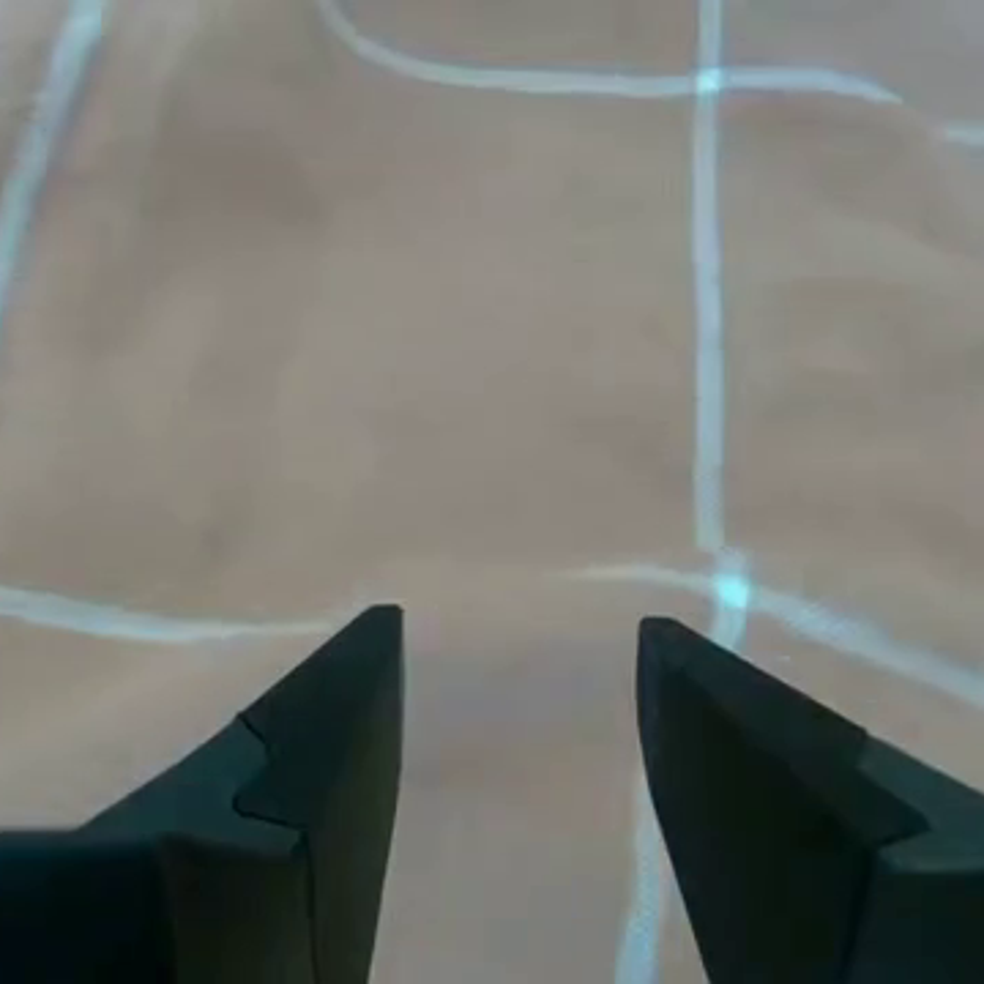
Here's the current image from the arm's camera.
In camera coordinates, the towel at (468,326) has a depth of 23.7 centimetres.
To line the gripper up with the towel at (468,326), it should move 0.4 centimetres to the left and 1.5 centimetres up.
